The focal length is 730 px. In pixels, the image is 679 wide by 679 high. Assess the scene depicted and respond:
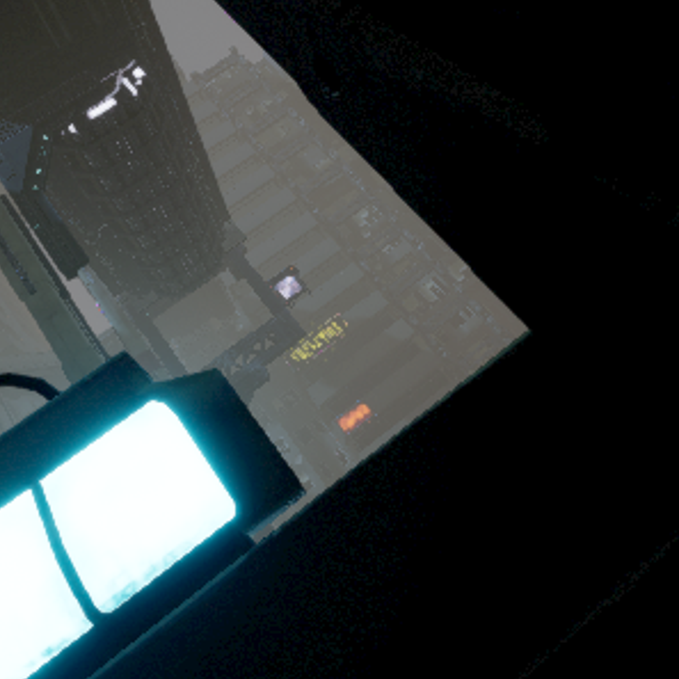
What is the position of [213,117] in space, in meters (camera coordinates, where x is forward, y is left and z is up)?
(63.37, 11.53, 20.04)

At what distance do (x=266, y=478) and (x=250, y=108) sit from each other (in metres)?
69.0

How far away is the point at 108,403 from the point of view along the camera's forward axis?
4.23ft

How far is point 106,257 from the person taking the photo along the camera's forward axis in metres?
26.9

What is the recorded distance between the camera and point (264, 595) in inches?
46.2

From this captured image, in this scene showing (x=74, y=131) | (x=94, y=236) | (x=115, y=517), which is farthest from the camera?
(x=94, y=236)

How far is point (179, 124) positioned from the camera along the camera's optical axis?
23.3 m

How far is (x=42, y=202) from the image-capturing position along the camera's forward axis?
57.9ft

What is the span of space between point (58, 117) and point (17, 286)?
17.3 ft

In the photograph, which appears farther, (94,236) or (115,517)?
(94,236)

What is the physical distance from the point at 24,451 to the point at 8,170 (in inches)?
740

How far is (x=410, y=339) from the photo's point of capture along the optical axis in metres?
55.7

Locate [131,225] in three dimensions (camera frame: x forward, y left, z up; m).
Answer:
(24.05, 7.11, 3.92)

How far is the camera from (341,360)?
55382 millimetres

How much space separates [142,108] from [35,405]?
41414 mm

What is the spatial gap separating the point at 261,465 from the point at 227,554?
0.48 feet

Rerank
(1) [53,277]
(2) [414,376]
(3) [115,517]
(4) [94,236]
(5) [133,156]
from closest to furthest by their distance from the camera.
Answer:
(3) [115,517]
(1) [53,277]
(5) [133,156]
(4) [94,236]
(2) [414,376]

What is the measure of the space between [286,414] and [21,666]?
184ft

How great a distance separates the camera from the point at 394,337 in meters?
55.4

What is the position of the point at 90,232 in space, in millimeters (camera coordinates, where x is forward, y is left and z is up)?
(25033, 8864, 3843)

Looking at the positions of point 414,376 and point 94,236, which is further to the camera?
point 414,376

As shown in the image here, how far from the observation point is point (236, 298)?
2361 inches
